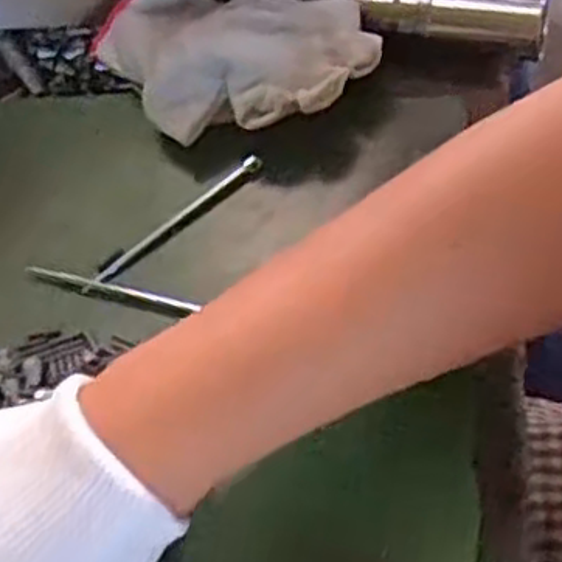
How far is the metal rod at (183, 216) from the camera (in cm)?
40.3
